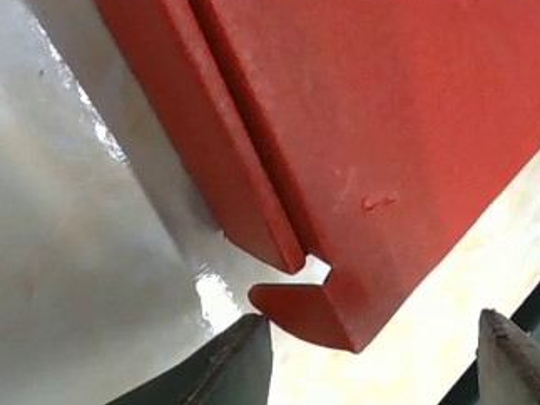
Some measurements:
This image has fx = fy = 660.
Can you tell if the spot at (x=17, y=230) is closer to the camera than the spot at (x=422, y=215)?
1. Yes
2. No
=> 1.
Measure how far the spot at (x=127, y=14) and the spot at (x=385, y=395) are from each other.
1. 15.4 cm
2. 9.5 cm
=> 1.
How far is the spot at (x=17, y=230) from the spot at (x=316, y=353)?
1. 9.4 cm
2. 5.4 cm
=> 1.
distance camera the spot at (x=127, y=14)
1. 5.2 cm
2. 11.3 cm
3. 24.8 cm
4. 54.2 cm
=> 2.
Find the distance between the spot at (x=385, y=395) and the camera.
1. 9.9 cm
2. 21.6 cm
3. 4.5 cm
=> 2.
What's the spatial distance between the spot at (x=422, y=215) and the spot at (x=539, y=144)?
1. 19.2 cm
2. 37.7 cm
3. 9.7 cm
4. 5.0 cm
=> 4.
